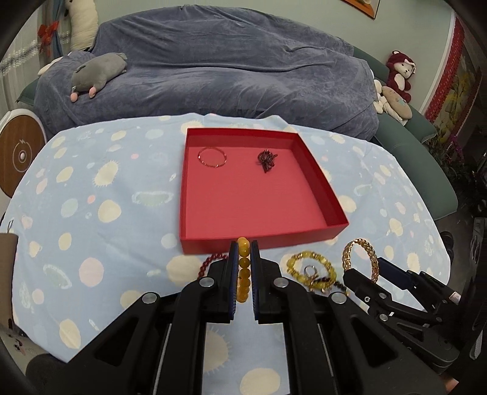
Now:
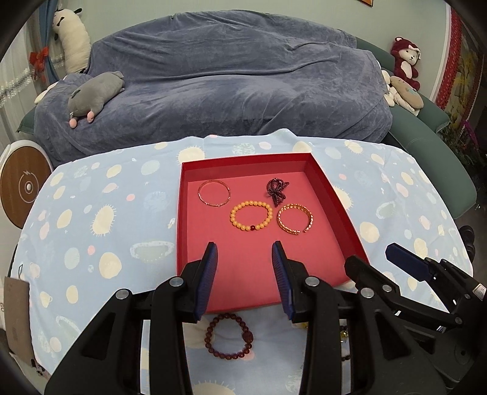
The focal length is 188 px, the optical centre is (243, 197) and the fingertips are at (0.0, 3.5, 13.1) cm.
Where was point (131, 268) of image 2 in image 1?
[131, 213]
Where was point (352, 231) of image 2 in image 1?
[335, 200]
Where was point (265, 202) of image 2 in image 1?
[256, 168]
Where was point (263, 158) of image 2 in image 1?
[257, 132]
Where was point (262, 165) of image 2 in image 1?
[256, 139]
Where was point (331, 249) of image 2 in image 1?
[313, 211]
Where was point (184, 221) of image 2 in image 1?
[186, 174]
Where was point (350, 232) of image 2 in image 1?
[333, 201]
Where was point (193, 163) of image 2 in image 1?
[197, 129]
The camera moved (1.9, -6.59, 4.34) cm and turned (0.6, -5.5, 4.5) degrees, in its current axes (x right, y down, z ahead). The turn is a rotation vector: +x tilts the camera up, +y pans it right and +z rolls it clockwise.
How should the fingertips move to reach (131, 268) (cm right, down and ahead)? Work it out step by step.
Same point in image 1: (131, 213)
Lens distortion: too large to triangulate
Estimated depth ~ 23.1 cm
Right of the camera ~ -16.9 cm
Down from the camera ~ 10.8 cm
Offset = (right, down, depth) - fingertips = (-16.9, 10.8, 23.1) - (0.0, 3.5, 13.1) = (-16.9, 7.3, 10.0) cm
If I closed now, would that point be between the fingertips? no
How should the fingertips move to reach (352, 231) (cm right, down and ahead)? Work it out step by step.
Same point in image 1: (335, 200)
Lens distortion: too large to triangulate
Estimated depth ~ 23.3 cm
Right of the camera ~ 15.6 cm
Down from the camera ~ 4.9 cm
Offset = (right, down, depth) - fingertips = (15.6, 4.9, 23.3) - (0.0, 3.5, 13.1) = (15.6, 1.4, 10.2) cm
If I closed now, would that point be between the fingertips? no
